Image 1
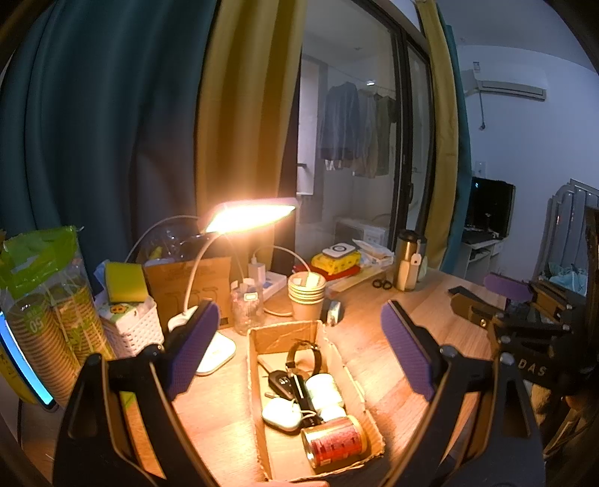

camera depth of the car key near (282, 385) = 29 centimeters
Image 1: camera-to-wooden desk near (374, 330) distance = 45 centimeters
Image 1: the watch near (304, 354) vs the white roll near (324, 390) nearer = the white roll
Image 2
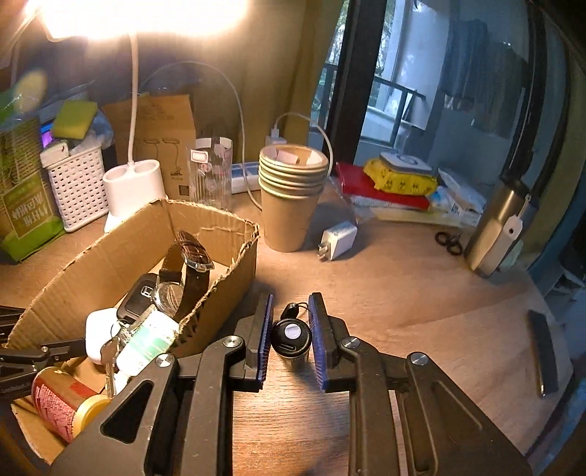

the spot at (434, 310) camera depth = 22 centimeters
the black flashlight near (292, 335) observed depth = 10 centimeters
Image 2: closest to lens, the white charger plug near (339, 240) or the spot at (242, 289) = the spot at (242, 289)
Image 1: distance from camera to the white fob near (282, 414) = 24 centimeters
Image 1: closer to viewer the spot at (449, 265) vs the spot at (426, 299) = the spot at (426, 299)
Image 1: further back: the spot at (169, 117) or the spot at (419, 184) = the spot at (419, 184)
